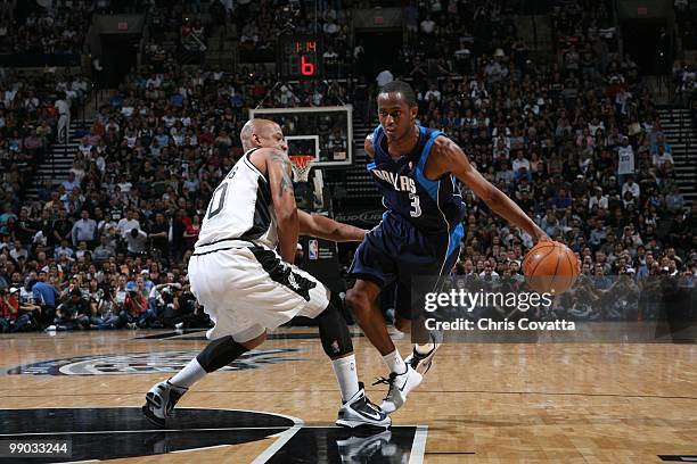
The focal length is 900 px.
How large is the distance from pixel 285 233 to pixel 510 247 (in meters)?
10.4

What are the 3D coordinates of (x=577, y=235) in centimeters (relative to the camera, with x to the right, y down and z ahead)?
(383, 7, 1500)

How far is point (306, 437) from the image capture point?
14.7 feet

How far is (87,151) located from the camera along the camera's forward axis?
20141 mm

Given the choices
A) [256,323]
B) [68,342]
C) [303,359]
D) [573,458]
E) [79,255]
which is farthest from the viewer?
[79,255]

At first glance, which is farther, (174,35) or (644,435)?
(174,35)

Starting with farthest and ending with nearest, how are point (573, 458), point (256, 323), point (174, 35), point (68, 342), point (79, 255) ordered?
point (174, 35)
point (79, 255)
point (68, 342)
point (256, 323)
point (573, 458)

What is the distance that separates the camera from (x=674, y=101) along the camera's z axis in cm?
2173

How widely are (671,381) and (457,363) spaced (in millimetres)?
2210

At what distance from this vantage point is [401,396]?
5.16m

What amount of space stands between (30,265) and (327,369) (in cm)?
998

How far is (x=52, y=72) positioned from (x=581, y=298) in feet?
53.1

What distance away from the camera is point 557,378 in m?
7.34

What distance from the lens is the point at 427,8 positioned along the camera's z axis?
23609 mm

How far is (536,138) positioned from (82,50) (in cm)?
1298

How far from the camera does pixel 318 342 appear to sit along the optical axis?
11336mm

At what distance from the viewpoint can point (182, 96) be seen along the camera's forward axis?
70.4ft

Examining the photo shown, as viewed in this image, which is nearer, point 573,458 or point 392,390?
point 573,458

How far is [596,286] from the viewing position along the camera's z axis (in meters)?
13.0

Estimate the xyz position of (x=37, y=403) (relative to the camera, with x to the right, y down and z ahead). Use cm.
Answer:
(-206, 113, 594)

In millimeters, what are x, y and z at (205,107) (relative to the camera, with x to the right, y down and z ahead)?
(-3347, -2921, 21031)

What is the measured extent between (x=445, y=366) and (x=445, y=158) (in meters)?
3.67

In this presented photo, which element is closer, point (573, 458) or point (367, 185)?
point (573, 458)
